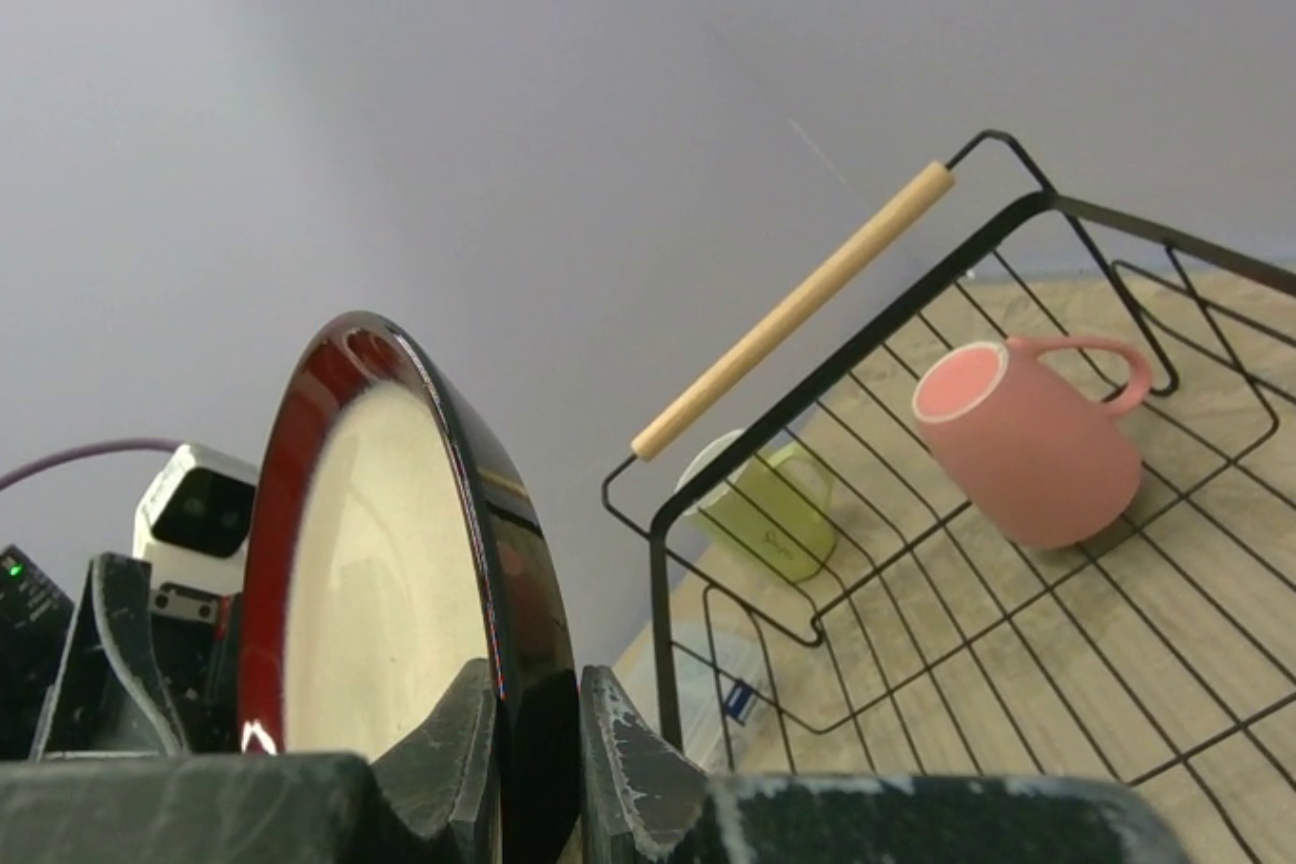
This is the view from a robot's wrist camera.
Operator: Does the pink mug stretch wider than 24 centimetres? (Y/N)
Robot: N.
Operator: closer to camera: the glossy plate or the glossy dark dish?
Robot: The glossy dark dish.
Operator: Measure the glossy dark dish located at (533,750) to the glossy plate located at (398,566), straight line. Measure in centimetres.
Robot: 10.2 centimetres.
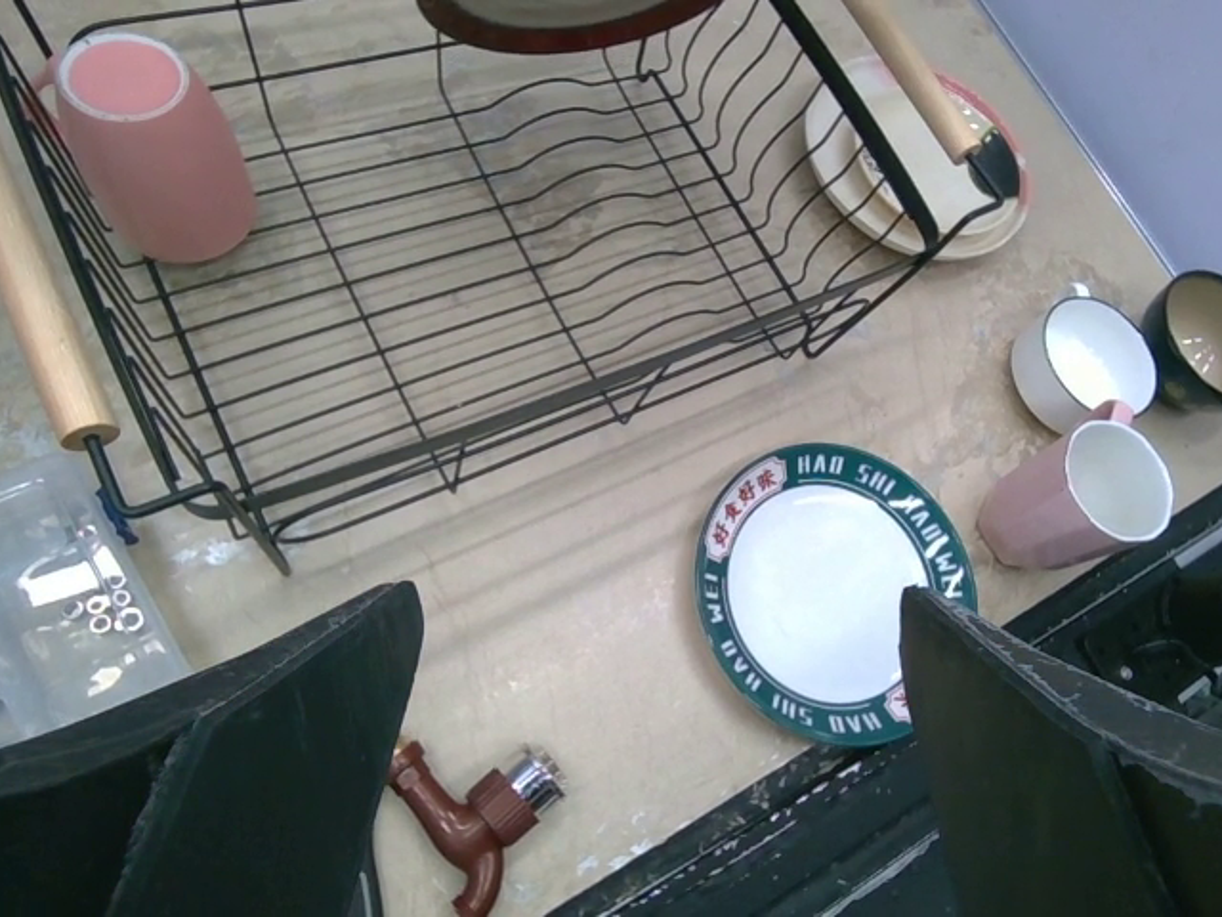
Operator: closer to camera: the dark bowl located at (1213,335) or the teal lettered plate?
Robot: The teal lettered plate.
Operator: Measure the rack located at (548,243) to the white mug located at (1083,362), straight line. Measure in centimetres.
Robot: 41.9 centimetres.
